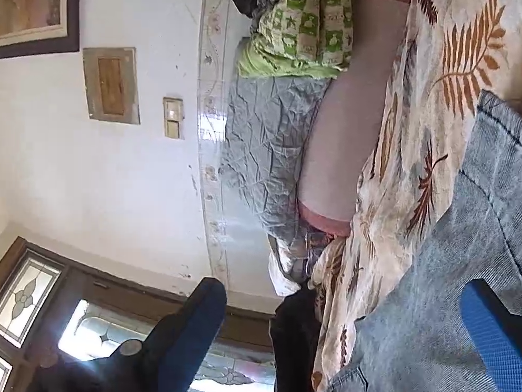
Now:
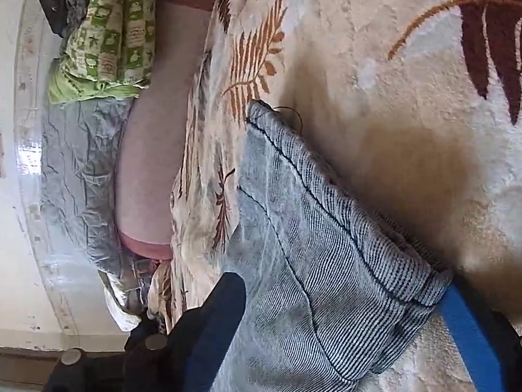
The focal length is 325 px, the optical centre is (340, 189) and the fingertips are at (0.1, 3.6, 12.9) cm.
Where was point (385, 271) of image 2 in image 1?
out of view
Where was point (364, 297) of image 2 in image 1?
out of view
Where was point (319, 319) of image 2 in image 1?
out of view
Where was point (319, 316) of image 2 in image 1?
out of view
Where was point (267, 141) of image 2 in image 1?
[501, 130]
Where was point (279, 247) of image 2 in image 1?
[499, 232]
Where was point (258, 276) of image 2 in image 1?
[465, 258]
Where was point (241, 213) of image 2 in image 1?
[456, 197]
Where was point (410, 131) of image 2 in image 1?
out of view
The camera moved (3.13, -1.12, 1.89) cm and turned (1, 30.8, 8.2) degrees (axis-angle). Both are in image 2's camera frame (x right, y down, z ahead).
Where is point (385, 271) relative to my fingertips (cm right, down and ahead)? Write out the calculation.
Match in image 1: out of view, so can't triangulate
Depth by eye ≈ 9.9 cm
Right of the camera = (x - centre x) × depth / focal length = (385 - 340) × 9.9 / 325 = 1.4 cm
Down from the camera = (y - centre y) × depth / focal length = (271 - 189) × 9.9 / 325 = 2.5 cm
Offset = (right, down, depth) - fingertips = (1.4, 2.5, 9.9) - (0.1, 3.6, 12.9) = (1.3, -1.1, -3.0) cm
Would closing now pinch that exact spot? no
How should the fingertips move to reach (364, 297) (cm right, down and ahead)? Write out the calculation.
Match in image 1: out of view, so can't triangulate
Depth by eye ≈ 11.1 cm
Right of the camera = (x - centre x) × depth / focal length = (364 - 340) × 11.1 / 325 = 0.8 cm
Down from the camera = (y - centre y) × depth / focal length = (297 - 189) × 11.1 / 325 = 3.7 cm
Offset = (right, down, depth) - fingertips = (0.8, 3.7, 11.1) - (0.1, 3.6, 12.9) = (0.7, 0.1, -1.8) cm
Would closing now pinch that exact spot? yes
